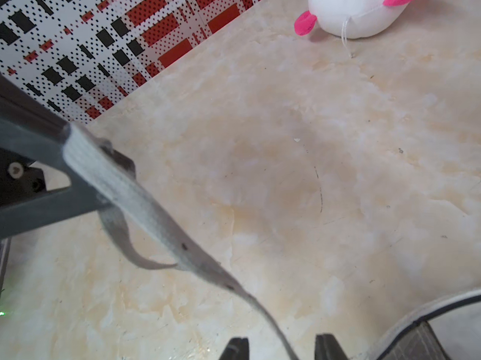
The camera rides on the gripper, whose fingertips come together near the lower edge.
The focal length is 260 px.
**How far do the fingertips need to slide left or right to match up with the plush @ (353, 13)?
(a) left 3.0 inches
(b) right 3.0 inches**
b

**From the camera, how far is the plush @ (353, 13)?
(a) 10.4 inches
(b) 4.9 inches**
a

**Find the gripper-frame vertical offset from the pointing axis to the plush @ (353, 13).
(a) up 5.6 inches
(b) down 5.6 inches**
a

